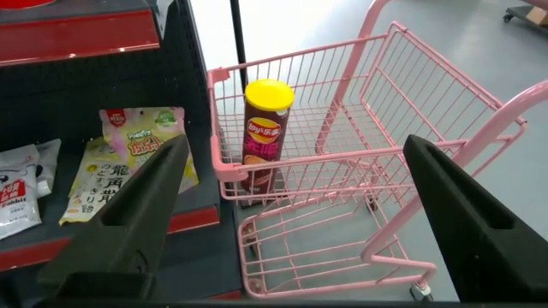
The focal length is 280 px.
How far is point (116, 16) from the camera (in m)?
0.310
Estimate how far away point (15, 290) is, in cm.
89.0
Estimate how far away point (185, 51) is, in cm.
65.9
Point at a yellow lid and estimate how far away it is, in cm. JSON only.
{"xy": [269, 94], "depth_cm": 38.5}
